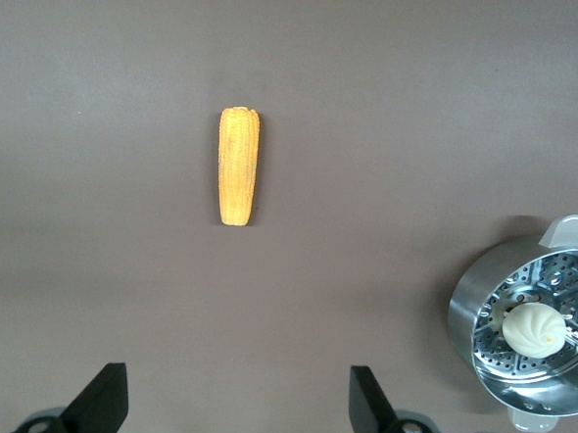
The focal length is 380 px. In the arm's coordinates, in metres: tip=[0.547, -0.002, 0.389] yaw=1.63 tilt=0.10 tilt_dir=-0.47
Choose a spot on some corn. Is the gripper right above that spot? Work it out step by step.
Corn: pixel (239, 127)
Spot straight below the gripper: (270, 222)
Offset right in the image ≈ -0.035 m
Offset up in the image ≈ 0.130 m
Image right, in the arm's axes = (cos(yaw), sin(yaw)) = (cos(1.63), sin(1.63)) = (-0.059, 0.998)
Image up, in the arm's axes = (-sin(yaw), cos(yaw)) = (-0.998, -0.059)
Move = offset right × image right + offset up × image up = -0.035 × (-0.059, 0.998) + 0.130 × (-0.998, -0.059) = (-0.128, -0.043) m
New position = tip + move = (0.547, -0.002) + (-0.128, -0.043) = (0.419, -0.045) m
Distance to move = √((-0.128)² + (-0.043)²) = 0.135 m
Lined up (within 0.02 m)? 0.135 ≥ 0.02, so no
